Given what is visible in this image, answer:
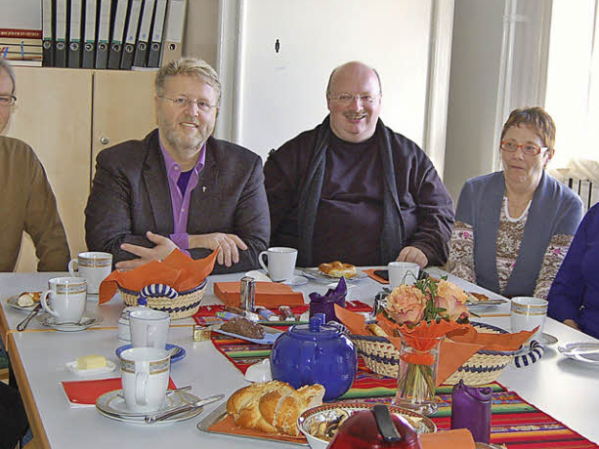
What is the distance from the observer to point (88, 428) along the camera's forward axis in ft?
4.52

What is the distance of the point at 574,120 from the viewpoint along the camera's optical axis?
12.1 ft

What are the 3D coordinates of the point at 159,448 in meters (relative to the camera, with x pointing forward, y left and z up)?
(1.31, 0.20, -0.32)

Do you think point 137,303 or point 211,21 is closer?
point 137,303

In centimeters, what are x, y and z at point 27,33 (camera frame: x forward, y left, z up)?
(393, 114, 80)

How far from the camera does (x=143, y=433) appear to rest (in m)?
1.37

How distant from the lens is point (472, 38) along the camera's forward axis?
4.12 m

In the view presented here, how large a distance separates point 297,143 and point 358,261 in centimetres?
48

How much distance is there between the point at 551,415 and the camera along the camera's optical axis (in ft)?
5.00

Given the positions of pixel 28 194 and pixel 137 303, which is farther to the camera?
pixel 28 194

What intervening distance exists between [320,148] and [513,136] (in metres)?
0.72

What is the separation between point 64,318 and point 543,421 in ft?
3.23

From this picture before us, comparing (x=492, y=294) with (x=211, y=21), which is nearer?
(x=492, y=294)

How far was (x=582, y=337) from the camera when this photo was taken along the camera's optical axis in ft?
6.74

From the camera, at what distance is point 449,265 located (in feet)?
9.69

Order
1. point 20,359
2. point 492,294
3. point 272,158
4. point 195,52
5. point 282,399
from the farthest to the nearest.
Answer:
point 195,52 → point 272,158 → point 492,294 → point 20,359 → point 282,399

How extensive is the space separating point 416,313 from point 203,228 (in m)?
1.34

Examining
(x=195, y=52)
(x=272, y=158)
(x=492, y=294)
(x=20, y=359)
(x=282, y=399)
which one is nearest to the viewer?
(x=282, y=399)

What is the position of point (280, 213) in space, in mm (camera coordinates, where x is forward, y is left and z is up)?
(3315, 66, 40)

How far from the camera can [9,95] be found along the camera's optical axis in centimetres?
275

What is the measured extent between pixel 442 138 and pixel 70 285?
2.55 metres

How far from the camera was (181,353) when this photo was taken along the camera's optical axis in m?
1.74

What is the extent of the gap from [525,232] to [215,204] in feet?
3.14
